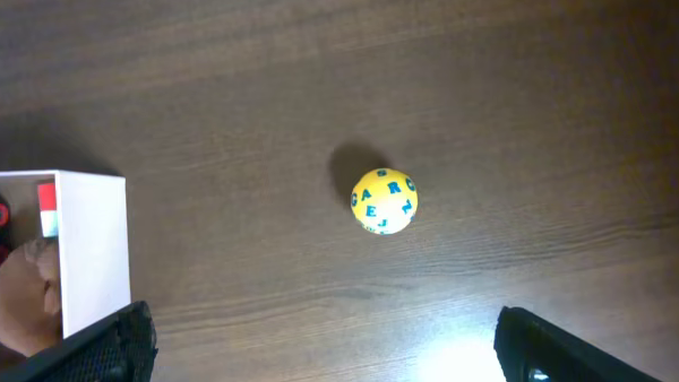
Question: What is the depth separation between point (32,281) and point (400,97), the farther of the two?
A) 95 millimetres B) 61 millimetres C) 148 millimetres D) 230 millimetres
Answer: A

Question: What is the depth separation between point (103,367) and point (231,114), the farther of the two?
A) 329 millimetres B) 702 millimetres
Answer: A

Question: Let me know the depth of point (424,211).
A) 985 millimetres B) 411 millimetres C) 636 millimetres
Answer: B

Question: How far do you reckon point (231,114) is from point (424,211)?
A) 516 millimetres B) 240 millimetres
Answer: B

